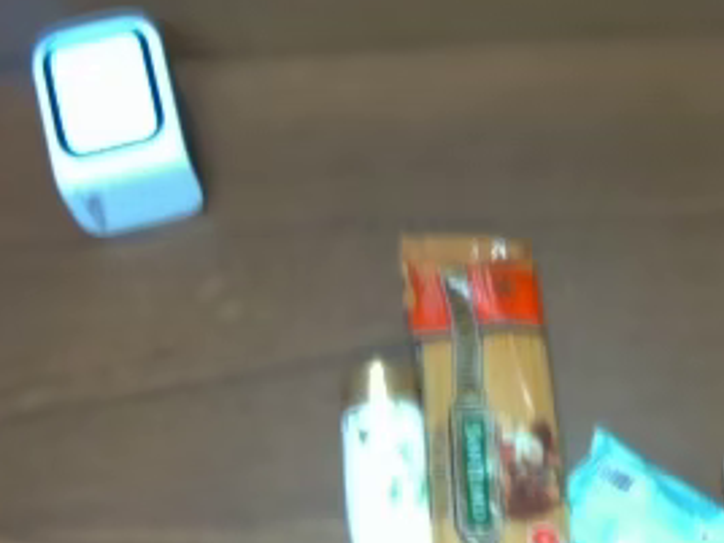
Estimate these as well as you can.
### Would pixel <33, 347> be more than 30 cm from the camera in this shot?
Yes.

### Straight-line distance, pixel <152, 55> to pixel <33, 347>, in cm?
Estimated: 21.5 cm.

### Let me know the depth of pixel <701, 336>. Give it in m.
About 0.549 m.

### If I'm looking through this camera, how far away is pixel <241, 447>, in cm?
Somewhere near 55.9 cm.

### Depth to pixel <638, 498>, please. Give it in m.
It's about 0.481 m away.

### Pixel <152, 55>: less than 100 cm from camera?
Yes.

